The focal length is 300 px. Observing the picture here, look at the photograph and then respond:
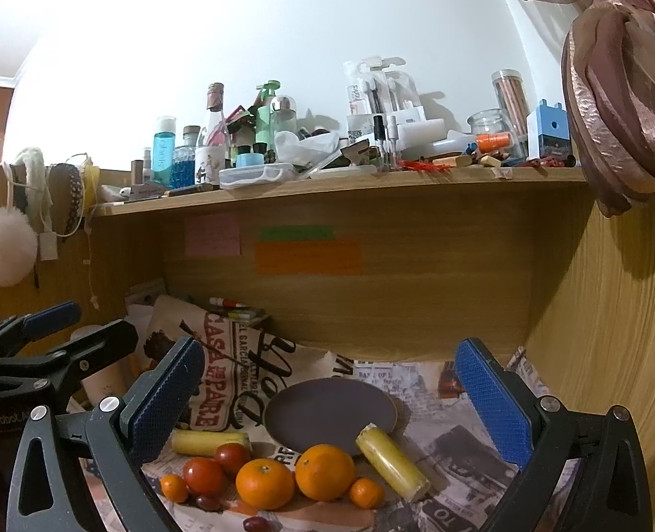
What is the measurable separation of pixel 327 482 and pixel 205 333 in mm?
331

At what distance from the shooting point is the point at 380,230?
1.647 feet

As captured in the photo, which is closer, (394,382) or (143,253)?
(394,382)

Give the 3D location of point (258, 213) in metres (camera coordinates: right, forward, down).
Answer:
(-0.133, 0.555, -0.100)

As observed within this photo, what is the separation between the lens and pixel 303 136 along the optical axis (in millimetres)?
425

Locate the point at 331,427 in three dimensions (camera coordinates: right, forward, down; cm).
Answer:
(0.5, 38.7, 23.4)

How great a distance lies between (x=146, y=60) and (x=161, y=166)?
0.477m

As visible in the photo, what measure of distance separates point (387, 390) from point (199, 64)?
0.825 m

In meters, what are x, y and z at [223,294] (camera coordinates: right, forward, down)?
(-0.220, 0.604, 0.061)

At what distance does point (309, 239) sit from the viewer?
1.765 ft

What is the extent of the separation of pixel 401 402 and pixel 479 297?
22.7 centimetres

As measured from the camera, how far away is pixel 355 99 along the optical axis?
0.431m

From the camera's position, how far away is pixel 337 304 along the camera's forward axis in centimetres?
54.4

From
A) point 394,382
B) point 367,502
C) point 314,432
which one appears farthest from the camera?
point 394,382

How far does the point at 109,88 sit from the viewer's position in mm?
632

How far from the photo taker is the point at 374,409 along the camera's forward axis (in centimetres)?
41.4

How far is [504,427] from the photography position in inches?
2.62

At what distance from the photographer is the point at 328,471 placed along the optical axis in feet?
0.819

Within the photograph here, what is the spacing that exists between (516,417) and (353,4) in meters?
0.702

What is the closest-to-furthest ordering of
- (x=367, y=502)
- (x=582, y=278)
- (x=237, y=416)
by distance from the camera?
(x=367, y=502) < (x=582, y=278) < (x=237, y=416)

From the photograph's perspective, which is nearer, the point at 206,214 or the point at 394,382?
the point at 394,382

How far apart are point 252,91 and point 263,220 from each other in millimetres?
277
